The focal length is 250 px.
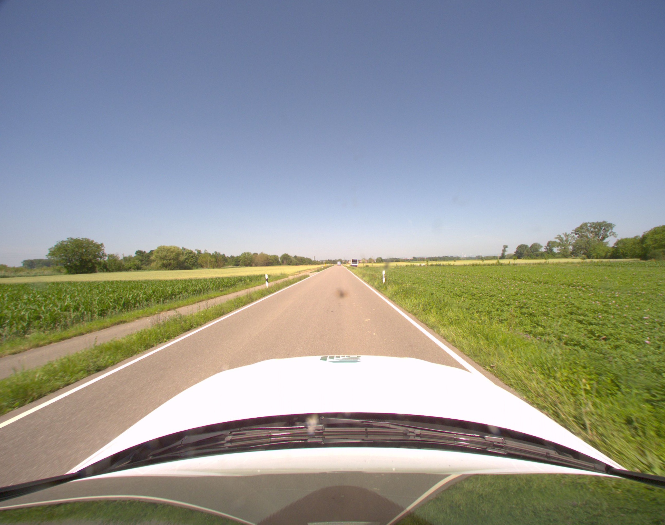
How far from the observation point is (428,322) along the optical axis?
6.11 m

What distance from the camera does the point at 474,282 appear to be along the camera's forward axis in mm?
18830

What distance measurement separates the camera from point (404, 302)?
8.50 meters

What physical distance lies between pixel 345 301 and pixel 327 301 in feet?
2.37

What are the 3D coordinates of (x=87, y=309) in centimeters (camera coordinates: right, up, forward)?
(-914, -174, 910)

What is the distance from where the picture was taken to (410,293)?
9.10 meters

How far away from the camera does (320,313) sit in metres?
7.46

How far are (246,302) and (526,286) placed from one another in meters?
16.7

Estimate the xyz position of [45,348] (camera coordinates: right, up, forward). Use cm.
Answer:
(-749, -221, 638)

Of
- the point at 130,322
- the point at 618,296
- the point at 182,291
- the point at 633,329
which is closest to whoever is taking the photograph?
the point at 633,329

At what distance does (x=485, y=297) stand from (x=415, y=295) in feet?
15.3

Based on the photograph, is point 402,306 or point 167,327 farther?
point 402,306

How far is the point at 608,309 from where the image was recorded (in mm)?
7795

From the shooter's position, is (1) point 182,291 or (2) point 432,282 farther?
(2) point 432,282

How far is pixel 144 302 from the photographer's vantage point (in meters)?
11.5

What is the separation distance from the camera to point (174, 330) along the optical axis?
20.0 feet

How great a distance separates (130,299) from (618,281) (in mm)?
31638

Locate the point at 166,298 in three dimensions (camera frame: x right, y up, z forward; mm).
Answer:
(-9183, -1983, 13404)

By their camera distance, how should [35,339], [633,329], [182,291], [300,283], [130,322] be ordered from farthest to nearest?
[300,283] > [182,291] > [130,322] > [35,339] > [633,329]

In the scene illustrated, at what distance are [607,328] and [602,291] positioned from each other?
10994mm

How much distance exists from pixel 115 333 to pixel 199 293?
30.0 ft

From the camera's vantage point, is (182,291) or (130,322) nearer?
(130,322)

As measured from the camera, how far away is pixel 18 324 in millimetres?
7195
